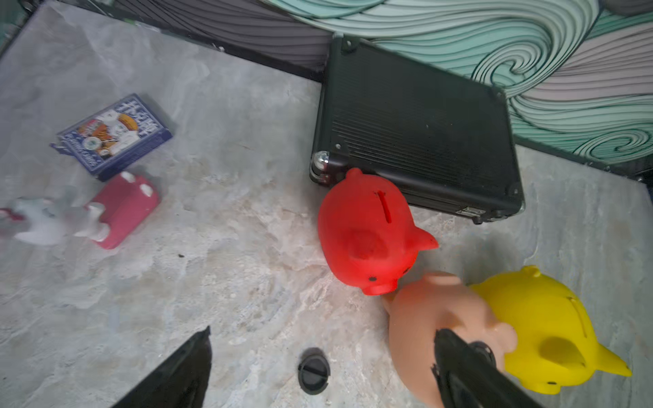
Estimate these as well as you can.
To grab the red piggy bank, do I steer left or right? right
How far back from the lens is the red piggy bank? 20.7cm
